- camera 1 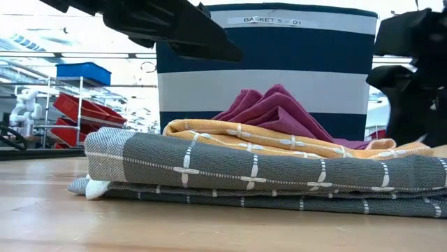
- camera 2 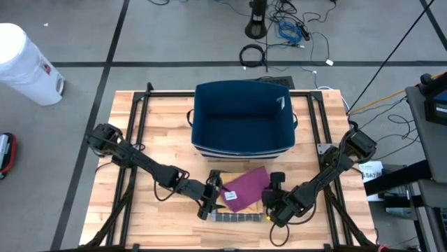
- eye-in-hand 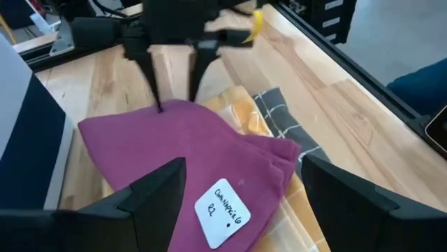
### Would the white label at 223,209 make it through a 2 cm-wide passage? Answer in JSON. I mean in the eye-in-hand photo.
{"answer": false}

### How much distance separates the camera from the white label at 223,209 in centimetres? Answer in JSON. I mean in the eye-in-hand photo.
{"answer_cm": 20}

